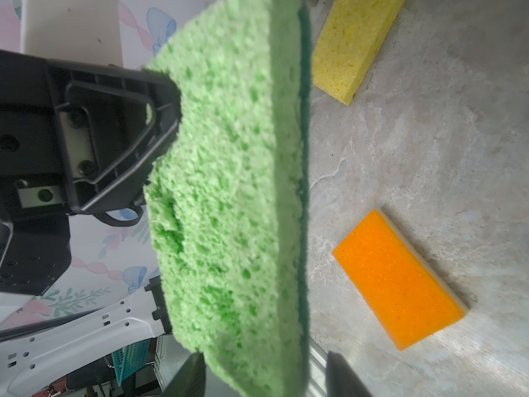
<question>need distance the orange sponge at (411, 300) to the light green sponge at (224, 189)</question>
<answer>235 mm</answer>
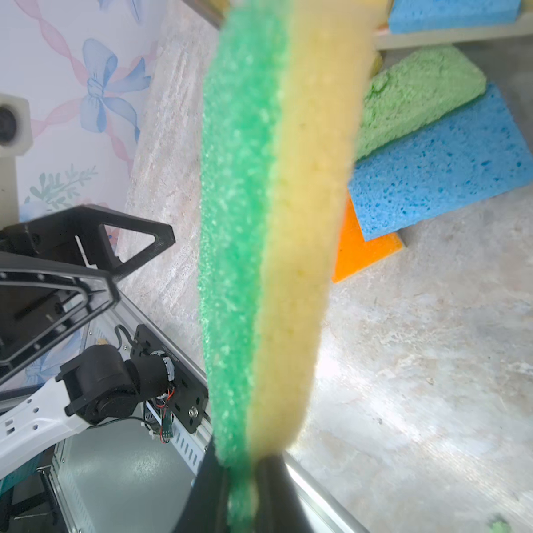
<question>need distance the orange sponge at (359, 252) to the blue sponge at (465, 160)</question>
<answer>104 mm</answer>
